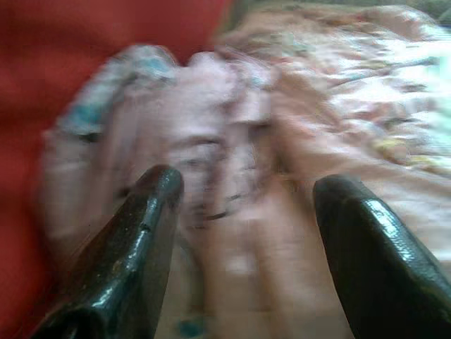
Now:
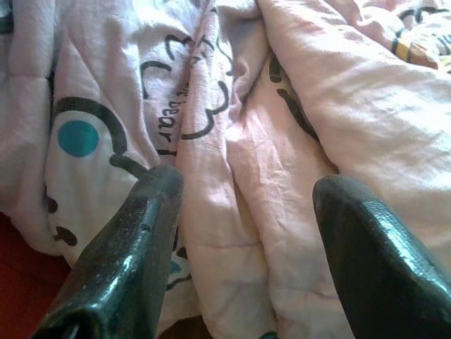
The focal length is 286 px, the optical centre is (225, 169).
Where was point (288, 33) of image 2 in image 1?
[291, 139]
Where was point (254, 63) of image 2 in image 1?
[266, 159]
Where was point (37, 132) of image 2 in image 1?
[103, 210]
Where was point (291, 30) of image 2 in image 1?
[293, 137]
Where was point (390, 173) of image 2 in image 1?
hidden
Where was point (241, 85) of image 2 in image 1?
[256, 176]
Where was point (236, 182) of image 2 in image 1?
[253, 254]
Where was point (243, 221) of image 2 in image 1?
[259, 287]
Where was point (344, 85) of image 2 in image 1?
hidden
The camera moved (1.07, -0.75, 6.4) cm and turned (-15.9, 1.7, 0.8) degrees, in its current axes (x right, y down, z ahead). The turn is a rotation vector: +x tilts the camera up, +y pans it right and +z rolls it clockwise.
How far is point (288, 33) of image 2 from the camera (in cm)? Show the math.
In image 1: (291, 139)
Lens distortion: small
Corrected for the turn = (291, 139) rotated by (15.9, -1.7, -0.8) degrees = (285, 54)
Disparity in y = 54 - 33 = 21 px
Pixels from centre = 54 - 169 = -115 px
Depth = (focal length * move down - pixels from centre * move ahead) / disparity = (286 * (-0.75) - (-115) * 6.4) / 21 = (-214.5 - (-736)) / 21 = 521.5 / 21 = 24.8 cm
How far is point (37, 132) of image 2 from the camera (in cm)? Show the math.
In image 1: (103, 210)
Lens distortion: small
Corrected for the turn = (103, 210) rotated by (15.9, -1.7, -0.8) degrees = (93, 132)
Disparity in x = 93 - 37 = 56 px
Pixels from centre = 93 - 225 = -132 px
Depth = (focal length * move right - pixels from centre * move ahead) / disparity = (286 * 1.07 - (-132) * 6.4) / 56 = (306.02 - (-844.8)) / 56 = 1150.82 / 56 = 20.6 cm
